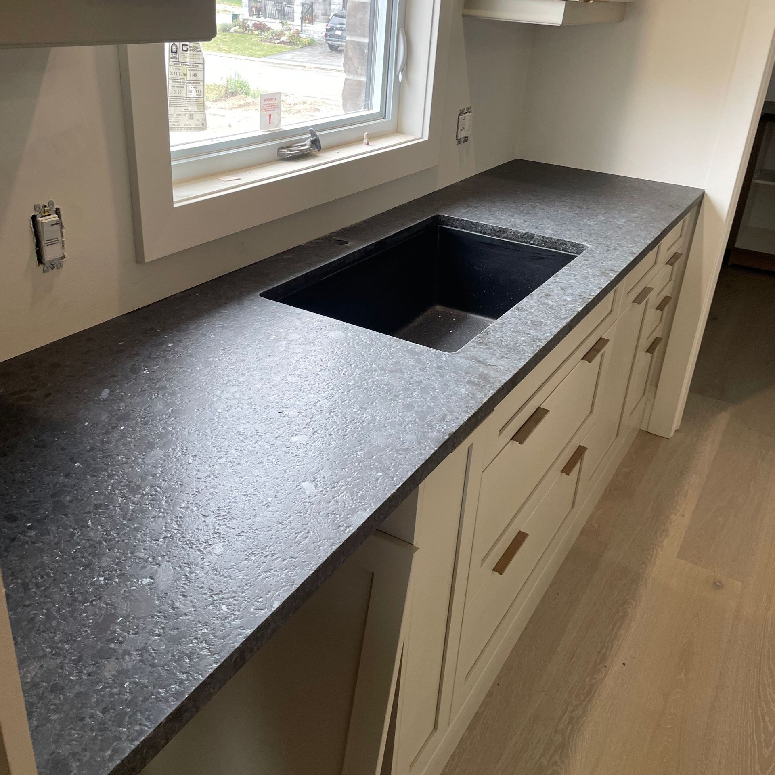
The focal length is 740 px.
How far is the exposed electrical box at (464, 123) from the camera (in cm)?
217.4
